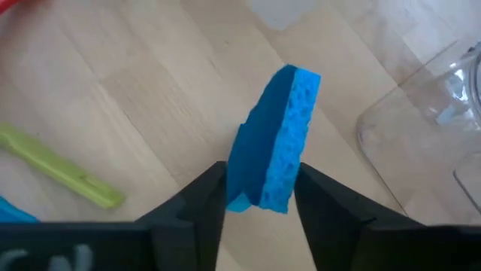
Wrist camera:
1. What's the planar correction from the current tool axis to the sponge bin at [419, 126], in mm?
176 mm right / 23 mm down
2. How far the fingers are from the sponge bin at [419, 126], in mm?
227 mm
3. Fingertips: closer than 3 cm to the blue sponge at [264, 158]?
yep
